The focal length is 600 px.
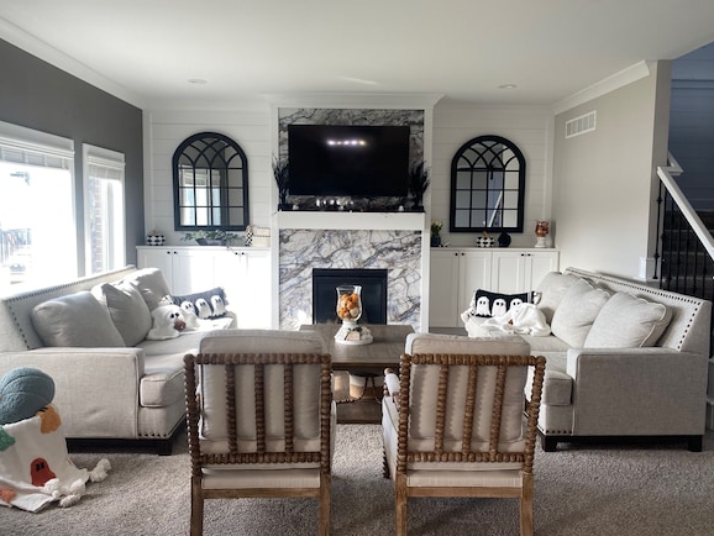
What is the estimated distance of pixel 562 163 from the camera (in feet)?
21.7

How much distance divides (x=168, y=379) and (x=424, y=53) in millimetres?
3031

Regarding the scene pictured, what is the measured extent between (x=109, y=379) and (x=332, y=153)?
376cm

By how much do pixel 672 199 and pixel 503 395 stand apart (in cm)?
311

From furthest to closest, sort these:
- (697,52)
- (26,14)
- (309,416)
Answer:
(697,52), (26,14), (309,416)

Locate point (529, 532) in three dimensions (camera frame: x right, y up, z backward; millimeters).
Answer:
(723, -1112, -2523)

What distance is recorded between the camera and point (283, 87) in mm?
5980

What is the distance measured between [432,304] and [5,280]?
4.27m

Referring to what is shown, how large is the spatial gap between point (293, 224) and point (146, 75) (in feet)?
6.59

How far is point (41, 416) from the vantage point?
2896 millimetres

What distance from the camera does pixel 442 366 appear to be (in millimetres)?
2351

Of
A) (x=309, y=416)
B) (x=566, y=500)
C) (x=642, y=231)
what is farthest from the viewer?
(x=642, y=231)

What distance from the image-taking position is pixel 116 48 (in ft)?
14.8

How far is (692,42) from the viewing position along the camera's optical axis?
4.16 m

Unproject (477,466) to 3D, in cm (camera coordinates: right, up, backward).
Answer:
(50, -82, -248)

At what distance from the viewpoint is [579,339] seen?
4.45 metres

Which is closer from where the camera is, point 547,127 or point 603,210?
point 603,210

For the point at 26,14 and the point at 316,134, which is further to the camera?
the point at 316,134

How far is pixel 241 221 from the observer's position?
694 centimetres

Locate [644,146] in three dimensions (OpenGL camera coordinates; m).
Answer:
(2.30, 0.98, -4.82)

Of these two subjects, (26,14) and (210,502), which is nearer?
(210,502)

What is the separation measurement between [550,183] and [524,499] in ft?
16.8

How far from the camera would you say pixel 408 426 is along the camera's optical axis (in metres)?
2.43
